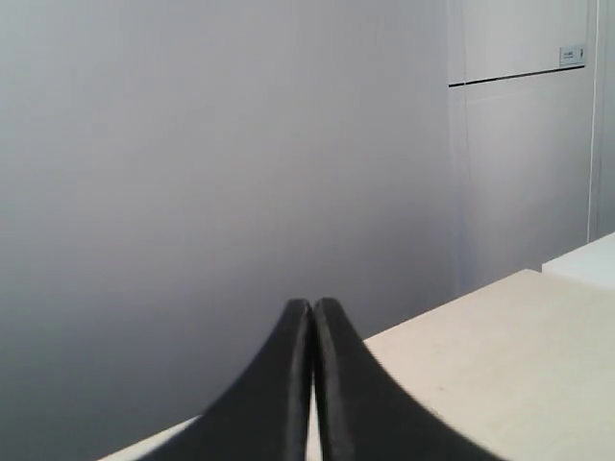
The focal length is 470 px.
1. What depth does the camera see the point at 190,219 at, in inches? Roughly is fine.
37 inches.
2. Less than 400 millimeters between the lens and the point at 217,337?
No.
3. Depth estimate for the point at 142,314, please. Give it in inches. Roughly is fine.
37 inches.
